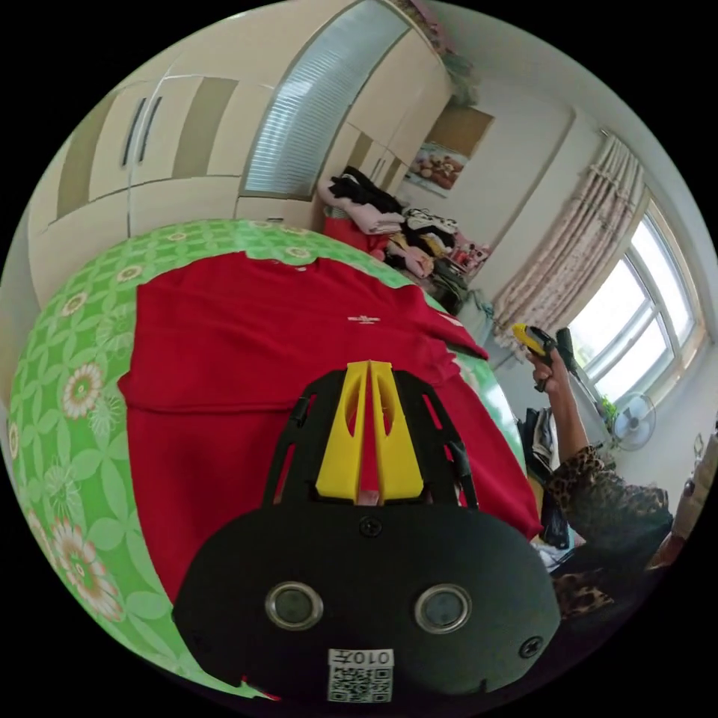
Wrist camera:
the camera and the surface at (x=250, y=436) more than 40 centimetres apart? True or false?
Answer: False
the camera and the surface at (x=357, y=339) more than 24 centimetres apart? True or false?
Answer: True
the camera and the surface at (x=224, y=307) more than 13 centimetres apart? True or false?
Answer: True
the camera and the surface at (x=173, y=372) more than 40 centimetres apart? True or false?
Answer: False
